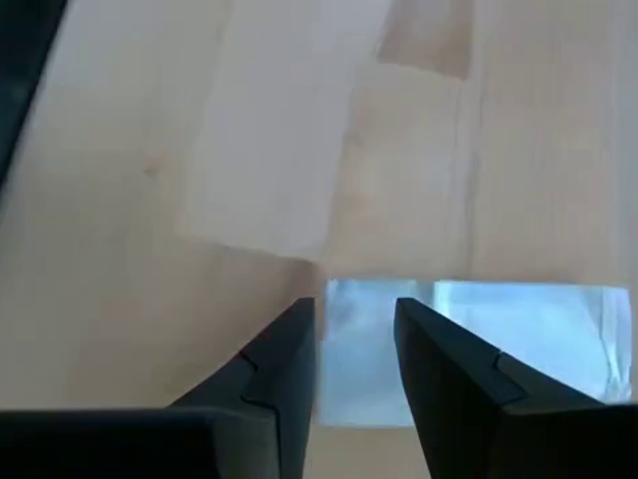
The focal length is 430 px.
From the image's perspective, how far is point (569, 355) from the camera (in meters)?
0.124

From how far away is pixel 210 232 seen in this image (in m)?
0.125

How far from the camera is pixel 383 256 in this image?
12.7cm

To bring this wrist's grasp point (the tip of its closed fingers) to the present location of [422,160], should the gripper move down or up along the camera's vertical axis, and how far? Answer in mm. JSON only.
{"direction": "up", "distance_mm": 44}

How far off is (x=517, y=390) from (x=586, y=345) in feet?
0.272

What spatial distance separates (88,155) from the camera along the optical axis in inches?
5.01

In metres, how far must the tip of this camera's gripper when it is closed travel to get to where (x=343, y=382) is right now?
0.023

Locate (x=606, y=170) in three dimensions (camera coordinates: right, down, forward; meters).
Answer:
(0.094, -0.022, 0.139)

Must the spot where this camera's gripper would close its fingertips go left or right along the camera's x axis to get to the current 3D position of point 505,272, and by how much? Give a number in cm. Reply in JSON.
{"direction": "right", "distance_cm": 4.5}

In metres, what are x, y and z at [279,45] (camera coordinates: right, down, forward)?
(-0.013, -0.063, 0.140)

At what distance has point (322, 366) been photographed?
0.119m

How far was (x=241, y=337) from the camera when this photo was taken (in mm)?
119

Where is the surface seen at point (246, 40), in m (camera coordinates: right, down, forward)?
(-0.024, -0.065, 0.140)

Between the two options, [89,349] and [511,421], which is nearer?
[511,421]

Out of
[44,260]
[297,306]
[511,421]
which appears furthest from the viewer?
[44,260]

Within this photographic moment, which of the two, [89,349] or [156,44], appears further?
[156,44]

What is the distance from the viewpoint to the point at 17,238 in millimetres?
120

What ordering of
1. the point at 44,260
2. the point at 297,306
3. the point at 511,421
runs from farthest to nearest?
the point at 44,260, the point at 297,306, the point at 511,421

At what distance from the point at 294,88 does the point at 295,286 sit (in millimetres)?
63

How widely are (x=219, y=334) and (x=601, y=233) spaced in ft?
0.395

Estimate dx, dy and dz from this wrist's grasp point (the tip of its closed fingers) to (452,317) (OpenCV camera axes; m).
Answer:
(0.028, 0.004, 0.015)

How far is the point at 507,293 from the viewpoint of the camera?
127 millimetres

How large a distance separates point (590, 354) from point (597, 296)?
0.058 ft

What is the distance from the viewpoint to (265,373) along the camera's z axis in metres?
0.067

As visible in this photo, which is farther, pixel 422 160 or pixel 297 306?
pixel 422 160

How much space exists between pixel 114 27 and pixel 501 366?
147 millimetres
